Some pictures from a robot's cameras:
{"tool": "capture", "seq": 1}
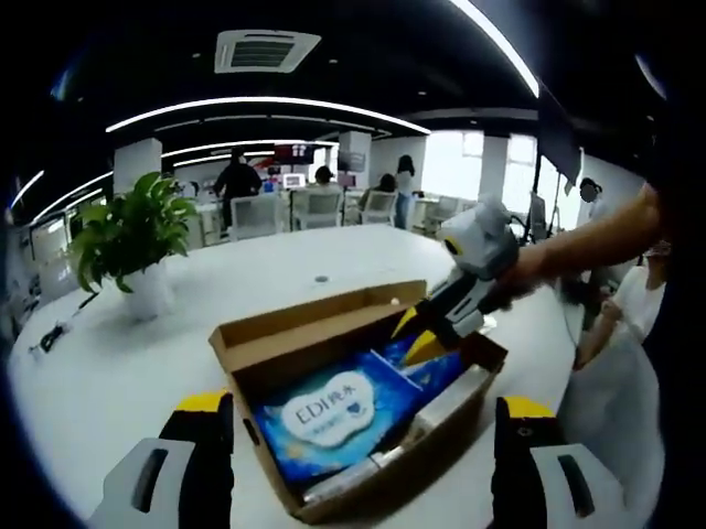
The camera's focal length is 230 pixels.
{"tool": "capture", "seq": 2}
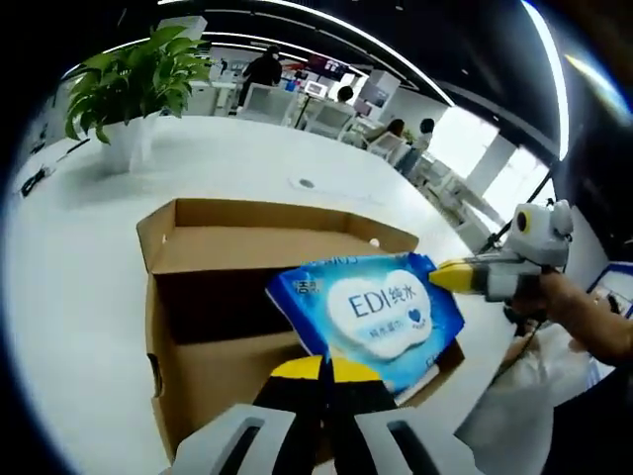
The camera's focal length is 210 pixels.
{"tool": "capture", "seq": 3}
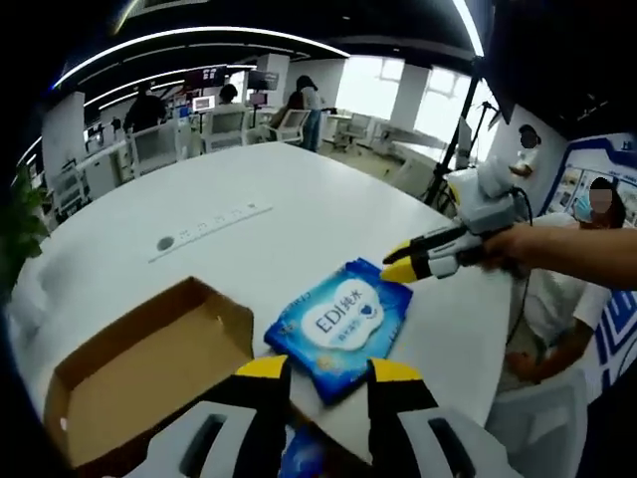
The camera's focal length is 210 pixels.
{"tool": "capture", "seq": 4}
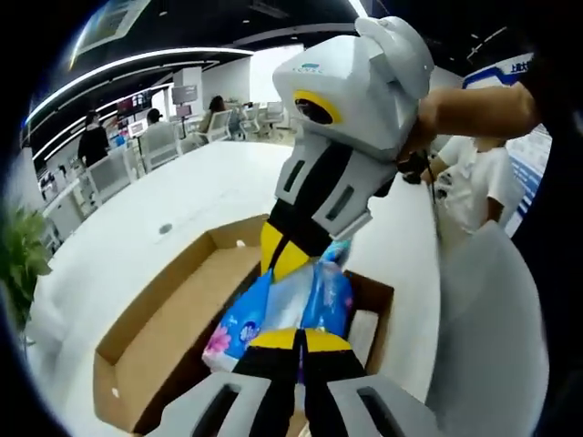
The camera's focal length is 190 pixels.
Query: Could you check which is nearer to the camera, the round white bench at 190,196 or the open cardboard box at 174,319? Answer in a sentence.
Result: Comparing the round white bench at 190,196 with the open cardboard box at 174,319, the nearer to the camera is the open cardboard box.
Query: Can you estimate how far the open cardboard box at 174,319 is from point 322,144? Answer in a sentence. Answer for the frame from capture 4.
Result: The actual distance between point 322,144 and the open cardboard box at 174,319 is close to 248 millimeters.
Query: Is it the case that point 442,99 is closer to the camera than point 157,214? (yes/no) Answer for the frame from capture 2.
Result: no
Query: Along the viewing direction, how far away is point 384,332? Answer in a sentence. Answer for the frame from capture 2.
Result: Seen from the camera, point 384,332 lies at a depth of 140 millimeters.
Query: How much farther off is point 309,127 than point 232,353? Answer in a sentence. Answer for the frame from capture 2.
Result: From the camera, point 309,127 is more distant than point 232,353 by 1885 millimeters.
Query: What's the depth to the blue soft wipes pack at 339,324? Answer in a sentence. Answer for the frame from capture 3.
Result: Measured from the camera, the blue soft wipes pack at 339,324 is 233 millimeters away.
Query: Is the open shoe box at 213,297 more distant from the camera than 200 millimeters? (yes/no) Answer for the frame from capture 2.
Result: no
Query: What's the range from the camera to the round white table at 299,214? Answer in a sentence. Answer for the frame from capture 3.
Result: The range from the camera to the round white table at 299,214 is 454 millimeters.
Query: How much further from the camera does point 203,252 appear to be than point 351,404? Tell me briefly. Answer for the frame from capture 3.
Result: The extra depth of point 203,252 over point 351,404 is 128 millimeters.
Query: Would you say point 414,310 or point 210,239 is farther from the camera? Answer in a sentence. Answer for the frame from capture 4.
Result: Between point 210,239 and point 414,310, the one that lies farther from the camera is point 210,239.
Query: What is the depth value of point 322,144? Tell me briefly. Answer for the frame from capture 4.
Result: Point 322,144 sits 129 millimeters from the camera.
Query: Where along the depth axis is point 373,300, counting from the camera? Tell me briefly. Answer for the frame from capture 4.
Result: Looking through the camera, point 373,300 is about 211 millimeters away.
